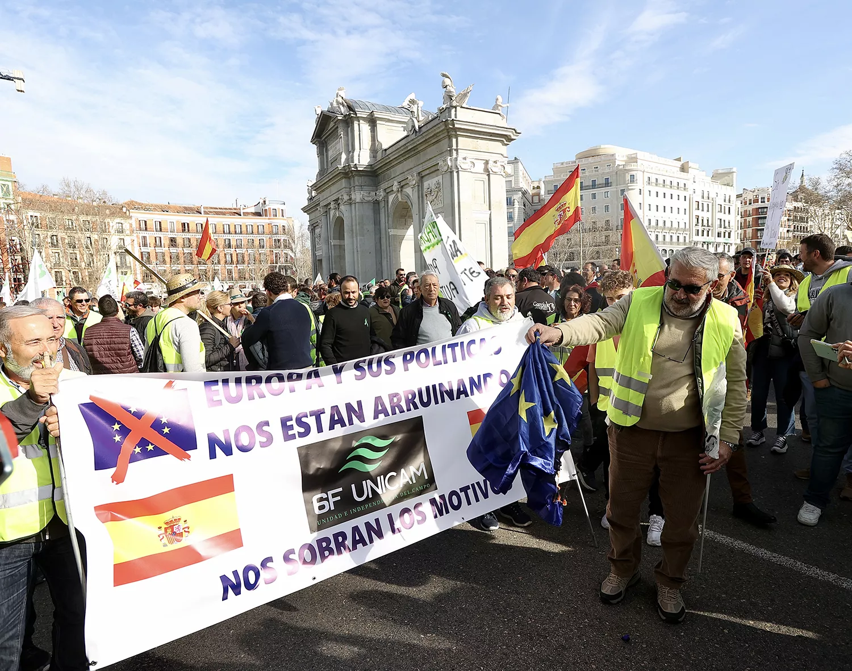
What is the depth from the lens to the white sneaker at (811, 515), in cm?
392.6
